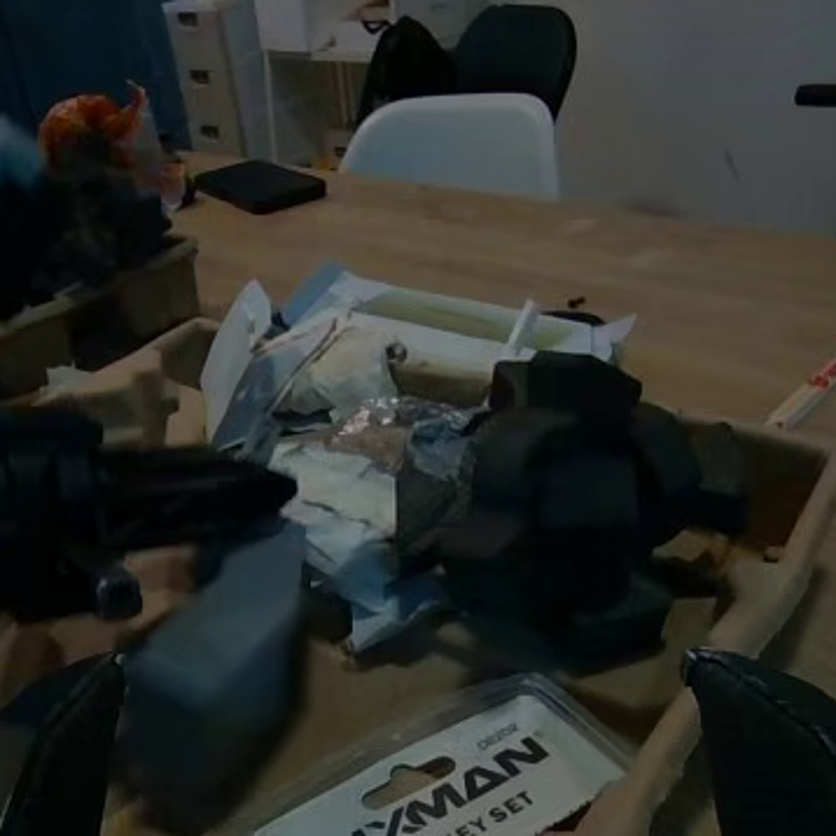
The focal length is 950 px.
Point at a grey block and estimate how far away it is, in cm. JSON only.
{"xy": [216, 659], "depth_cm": 29.6}
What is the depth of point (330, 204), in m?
0.912
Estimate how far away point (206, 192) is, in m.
0.973
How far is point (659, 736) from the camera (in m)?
0.250
